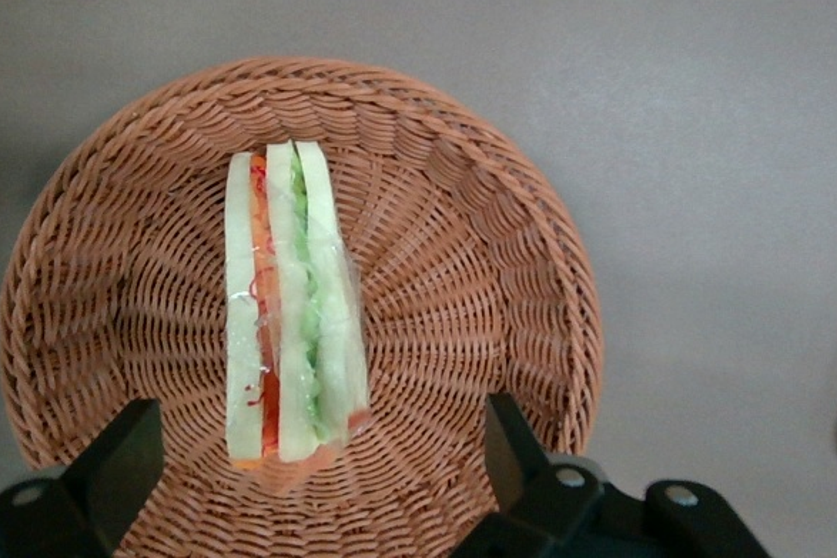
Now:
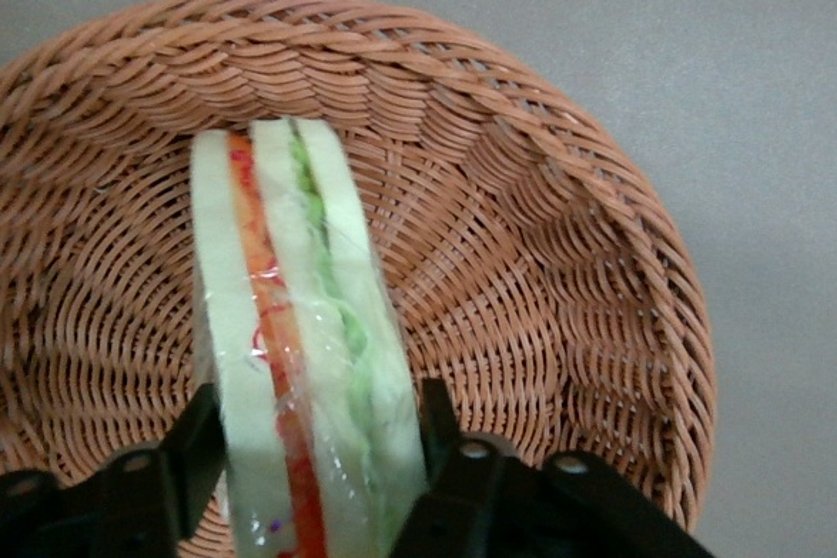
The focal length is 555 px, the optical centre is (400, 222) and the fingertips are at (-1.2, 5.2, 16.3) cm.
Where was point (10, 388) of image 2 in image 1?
[104, 338]
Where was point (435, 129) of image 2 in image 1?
[403, 145]
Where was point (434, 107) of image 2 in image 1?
[400, 130]
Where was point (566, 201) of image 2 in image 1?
[493, 192]
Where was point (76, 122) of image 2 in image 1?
[162, 144]
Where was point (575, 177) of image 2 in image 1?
[494, 174]
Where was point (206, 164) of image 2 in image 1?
[236, 176]
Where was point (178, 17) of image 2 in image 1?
[233, 76]
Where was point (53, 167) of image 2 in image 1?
[144, 176]
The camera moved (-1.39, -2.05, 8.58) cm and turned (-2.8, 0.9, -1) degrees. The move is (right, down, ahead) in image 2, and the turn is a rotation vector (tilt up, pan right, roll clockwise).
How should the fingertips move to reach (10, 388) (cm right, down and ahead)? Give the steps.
In image 1: (104, 338)
Lens distortion: small
With the camera's turn undone = (104, 338) rotated by (2.8, -0.9, 1) degrees = (94, 306)
Disparity in x = 94 - 10 = 84 px
Pixels from centre = 94 - 400 = -306 px
Depth = (focal length * move right - pixels from centre * move ahead) / disparity = (555 * (-1.39) - (-306) * 8.58) / 84 = (-771.45 - (-2625.48)) / 84 = 1854.03 / 84 = 22.1 cm
Right of the camera: about -15.7 cm
Down from the camera: about 6.7 cm
From the fingertips = (right, down, depth) - fingertips = (-15.7, 6.7, 22.1) - (-1.2, 5.2, 16.3) = (-14.5, 1.5, 5.8) cm
Is that point where the fingertips would close? no
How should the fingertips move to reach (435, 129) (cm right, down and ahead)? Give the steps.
In image 1: (403, 145)
Lens distortion: small
With the camera's turn undone = (403, 145) rotated by (2.8, -0.9, 1) degrees = (396, 117)
Disparity in x = 396 - 435 = -39 px
Pixels from centre = 396 - 400 = -4 px
Depth = (focal length * move right - pixels from centre * move ahead) / disparity = (555 * (-1.39) - (-4) * 8.58) / (-39) = (-771.45 - (-34.32)) / (-39) = -737.13 / (-39) = 18.9 cm
Right of the camera = (x - centre x) * depth / focal length = (435 - 400) * 18.9 / 555 = 1.2 cm
Down from the camera = (y - centre y) * depth / focal length = (129 - 222) * 18.9 / 555 = -3.2 cm
From the fingertips = (right, down, depth) - fingertips = (1.2, -3.2, 18.9) - (-1.2, 5.2, 16.3) = (2.4, -8.4, 2.6) cm
Is that point where the fingertips would close? no
